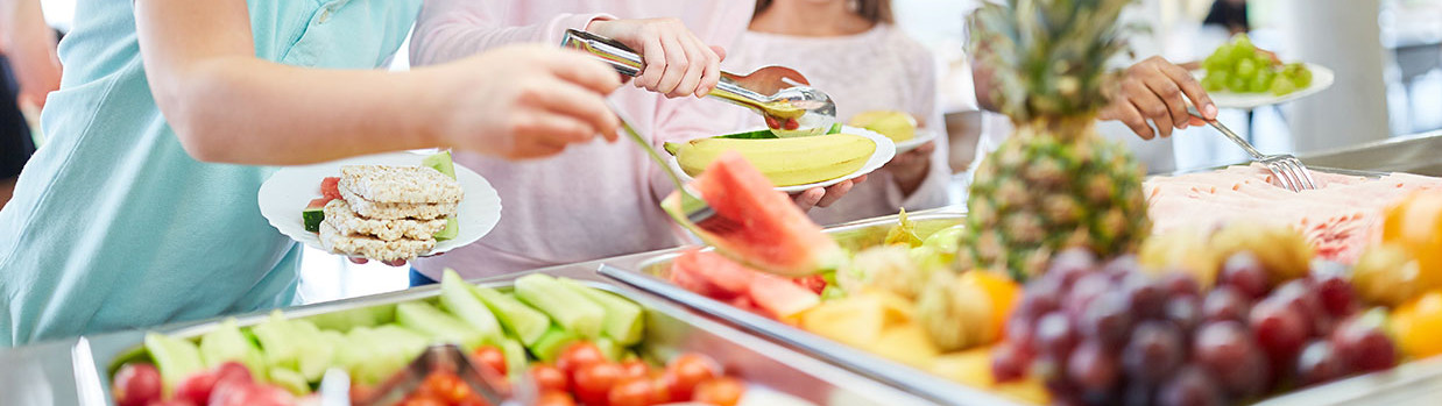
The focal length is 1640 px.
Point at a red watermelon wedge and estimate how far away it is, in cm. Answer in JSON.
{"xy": [758, 222], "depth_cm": 129.6}
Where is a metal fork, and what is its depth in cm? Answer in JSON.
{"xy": [1272, 163], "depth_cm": 159.5}
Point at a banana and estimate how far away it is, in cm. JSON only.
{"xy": [782, 156], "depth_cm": 150.3}
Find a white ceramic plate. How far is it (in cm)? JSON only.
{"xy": [308, 187], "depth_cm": 144.8}
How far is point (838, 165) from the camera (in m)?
1.51
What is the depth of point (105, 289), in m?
1.42
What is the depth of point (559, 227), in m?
1.72
